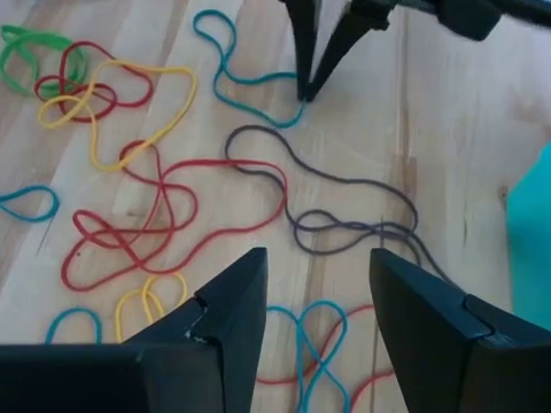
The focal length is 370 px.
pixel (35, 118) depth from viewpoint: 11 inches.
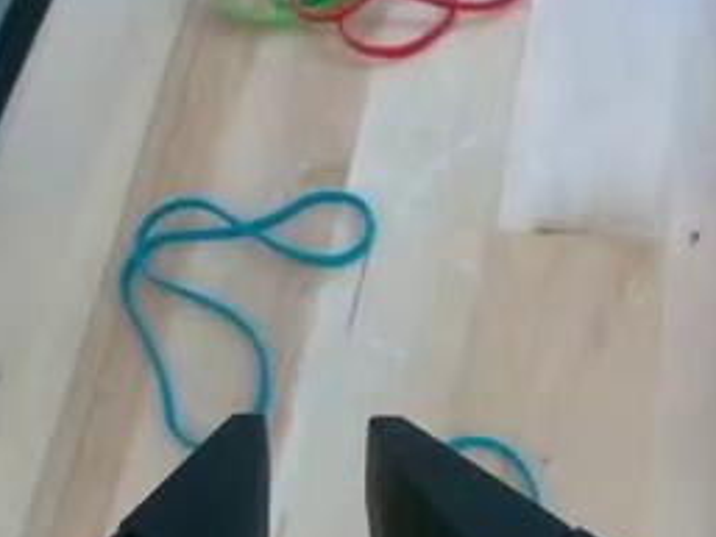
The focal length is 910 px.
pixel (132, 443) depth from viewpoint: 10 inches.
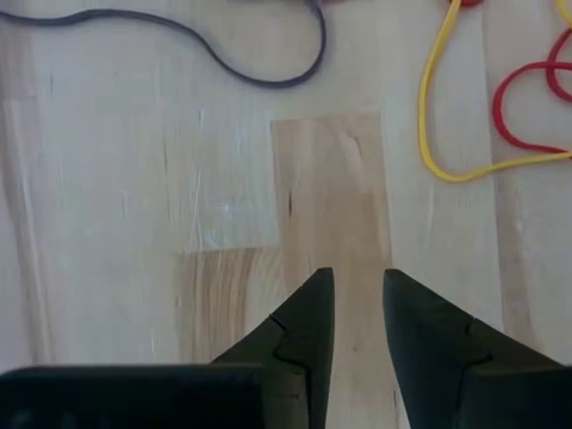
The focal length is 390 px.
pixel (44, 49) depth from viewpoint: 6 inches.
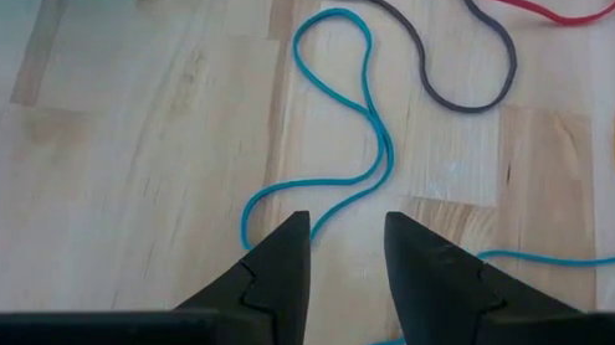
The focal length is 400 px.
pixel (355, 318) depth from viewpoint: 6 inches.
